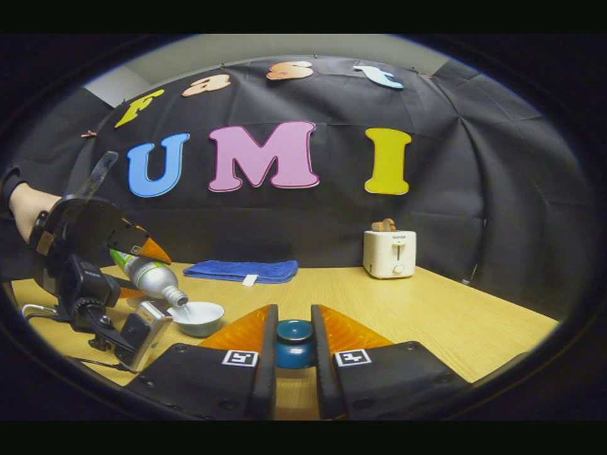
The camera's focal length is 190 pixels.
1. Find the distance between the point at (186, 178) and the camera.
Roughly 581 mm.
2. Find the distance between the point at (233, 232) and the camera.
Roughly 642 mm.
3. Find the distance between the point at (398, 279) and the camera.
Roughly 477 mm.
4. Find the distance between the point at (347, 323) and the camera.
Roughly 106 mm.
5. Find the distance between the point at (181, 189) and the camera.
Roughly 591 mm.
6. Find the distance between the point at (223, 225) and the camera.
Roughly 636 mm.
